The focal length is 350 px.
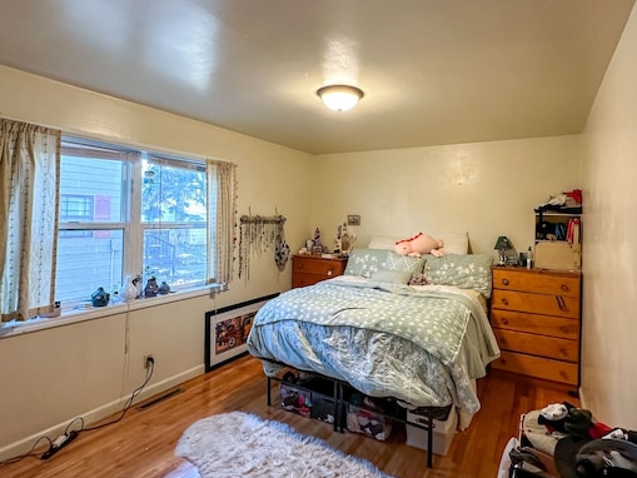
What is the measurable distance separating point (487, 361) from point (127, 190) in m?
3.06

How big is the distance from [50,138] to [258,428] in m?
2.29

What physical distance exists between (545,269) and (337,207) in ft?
8.00

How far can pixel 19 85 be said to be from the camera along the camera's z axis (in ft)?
6.83

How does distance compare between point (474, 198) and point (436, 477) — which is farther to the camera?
point (474, 198)

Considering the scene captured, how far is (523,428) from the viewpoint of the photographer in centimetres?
142

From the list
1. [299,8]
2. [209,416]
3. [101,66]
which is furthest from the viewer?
[209,416]

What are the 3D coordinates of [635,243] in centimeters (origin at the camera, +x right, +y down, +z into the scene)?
(115, 1, 128)

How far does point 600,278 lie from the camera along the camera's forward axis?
208 centimetres

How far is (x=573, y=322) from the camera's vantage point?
3.01 m

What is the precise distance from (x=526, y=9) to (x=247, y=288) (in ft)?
10.6

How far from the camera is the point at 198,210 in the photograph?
3317 mm

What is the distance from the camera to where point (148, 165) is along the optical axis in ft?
9.45

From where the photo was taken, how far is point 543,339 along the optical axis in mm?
3142

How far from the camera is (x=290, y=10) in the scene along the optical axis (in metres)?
1.41

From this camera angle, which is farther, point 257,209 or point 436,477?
point 257,209

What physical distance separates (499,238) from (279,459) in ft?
9.44

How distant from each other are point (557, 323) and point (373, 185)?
2388 mm

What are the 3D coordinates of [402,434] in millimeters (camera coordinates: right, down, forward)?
(572, 1328, 2435)

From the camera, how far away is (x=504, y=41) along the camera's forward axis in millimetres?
1626

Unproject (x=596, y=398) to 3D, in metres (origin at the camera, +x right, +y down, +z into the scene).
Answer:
(1.68, 0.96, 2.14)

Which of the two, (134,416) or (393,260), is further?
(393,260)

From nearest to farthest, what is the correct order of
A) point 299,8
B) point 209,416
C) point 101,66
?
point 299,8 < point 101,66 < point 209,416
